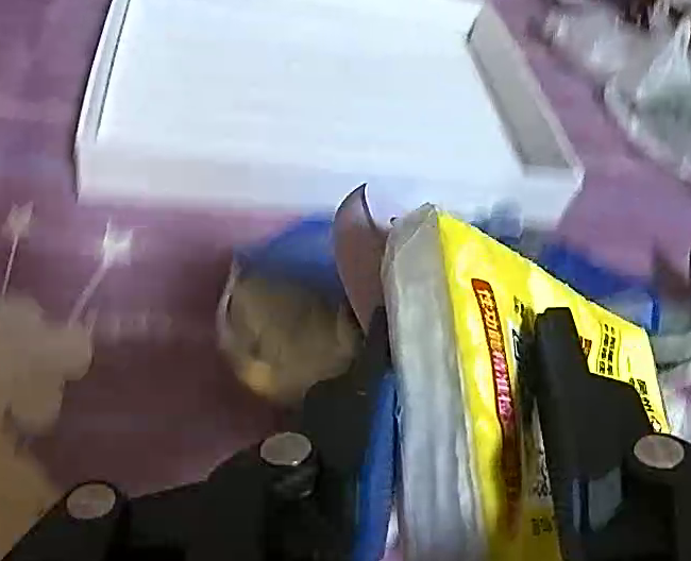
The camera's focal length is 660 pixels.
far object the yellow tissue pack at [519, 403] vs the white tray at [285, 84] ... the white tray
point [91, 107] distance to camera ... 28.7 cm
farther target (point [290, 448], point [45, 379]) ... point [45, 379]
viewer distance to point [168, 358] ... 26.4 cm
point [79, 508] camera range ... 7.9 cm
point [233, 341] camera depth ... 26.4 cm
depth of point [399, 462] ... 10.0 cm
